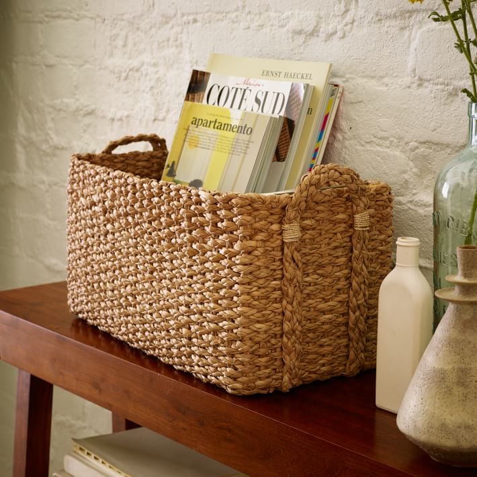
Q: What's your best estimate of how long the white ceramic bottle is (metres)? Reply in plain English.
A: The object referred to as the white ceramic bottle is roughly 0.25 m long.
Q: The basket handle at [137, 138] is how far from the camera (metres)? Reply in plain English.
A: The basket handle at [137, 138] sits 2.04 m from the camera.
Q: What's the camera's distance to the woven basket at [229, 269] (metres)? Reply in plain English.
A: Looking through the camera, the woven basket at [229, 269] is about 1.62 m away.
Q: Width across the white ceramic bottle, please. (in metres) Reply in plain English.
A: The white ceramic bottle is roughly 0.08 m across.
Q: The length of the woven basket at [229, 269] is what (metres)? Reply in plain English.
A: The longest visible dimension of the woven basket at [229, 269] is 0.47 m.
